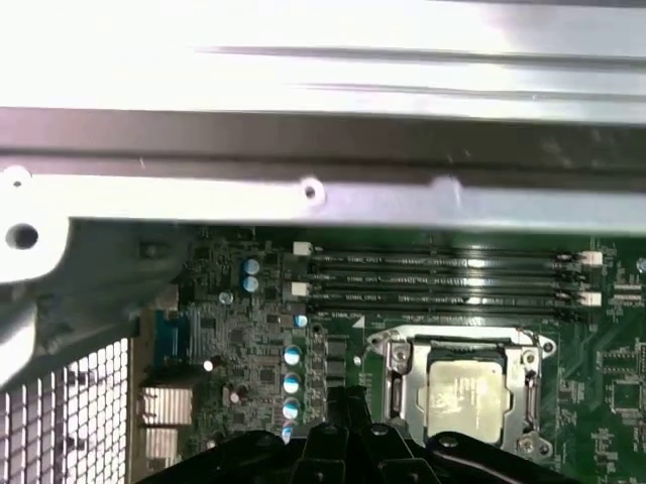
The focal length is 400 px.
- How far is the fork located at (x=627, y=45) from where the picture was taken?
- I can't answer that: there isn't a fork in the photo.
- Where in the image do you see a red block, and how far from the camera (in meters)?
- I don't see the red block anywhere in the frame.
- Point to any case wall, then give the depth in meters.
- (x=323, y=151), 0.067 metres
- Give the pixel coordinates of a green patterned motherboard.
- (x=616, y=364)
